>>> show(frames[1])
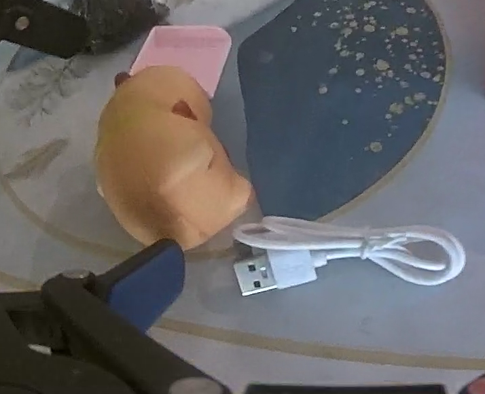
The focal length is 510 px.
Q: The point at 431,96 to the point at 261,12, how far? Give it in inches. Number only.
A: 4.2
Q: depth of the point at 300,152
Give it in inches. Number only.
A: 8.0
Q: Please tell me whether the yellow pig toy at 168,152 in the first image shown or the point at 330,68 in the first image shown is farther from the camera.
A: point at 330,68 in the first image shown
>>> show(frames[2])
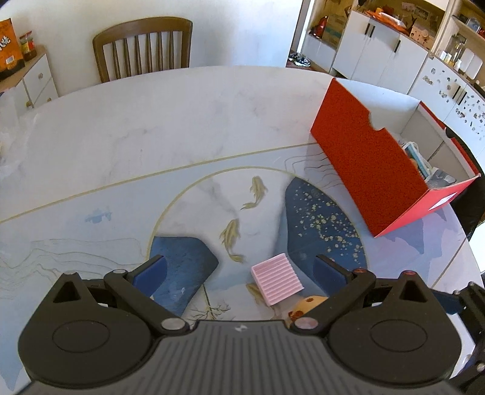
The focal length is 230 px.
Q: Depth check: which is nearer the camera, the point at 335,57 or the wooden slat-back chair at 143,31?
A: wooden slat-back chair at 143,31
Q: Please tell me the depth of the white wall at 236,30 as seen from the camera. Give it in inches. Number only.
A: 35.8
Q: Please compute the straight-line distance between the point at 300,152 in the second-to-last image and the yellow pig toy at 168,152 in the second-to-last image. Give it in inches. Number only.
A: 2.8
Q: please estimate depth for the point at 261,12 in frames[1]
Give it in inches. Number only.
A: 10.3
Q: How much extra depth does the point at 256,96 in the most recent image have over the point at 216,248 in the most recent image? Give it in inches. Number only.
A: 6.7
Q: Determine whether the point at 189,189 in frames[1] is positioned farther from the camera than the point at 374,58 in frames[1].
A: Nope.
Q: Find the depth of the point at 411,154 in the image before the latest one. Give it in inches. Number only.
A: 7.7
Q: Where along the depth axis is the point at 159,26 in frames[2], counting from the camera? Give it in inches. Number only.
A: 28.5
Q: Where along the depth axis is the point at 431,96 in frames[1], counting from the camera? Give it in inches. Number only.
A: 8.3
